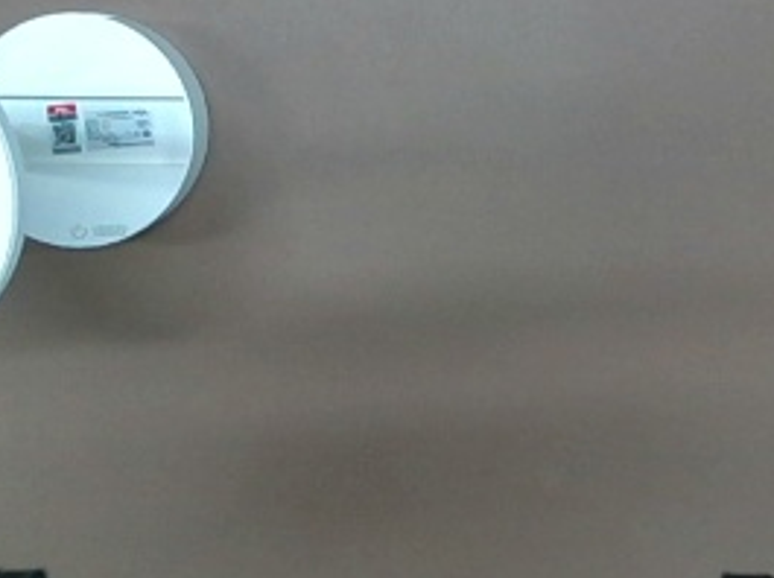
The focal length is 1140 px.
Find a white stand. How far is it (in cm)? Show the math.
Pixel: (109, 118)
Opposite edges: (70, 14), (134, 233)
Size in pixels = √((134 - 70)² + (233 - 14)²) = 228 px
Actual size ≈ 11.2 cm
Depth = focal length · actual size / size in pixels = 1140 · 11.2 / 228 = 56.0 cm
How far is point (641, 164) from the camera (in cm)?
60.0
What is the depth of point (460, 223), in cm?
60.2
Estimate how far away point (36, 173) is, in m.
0.566
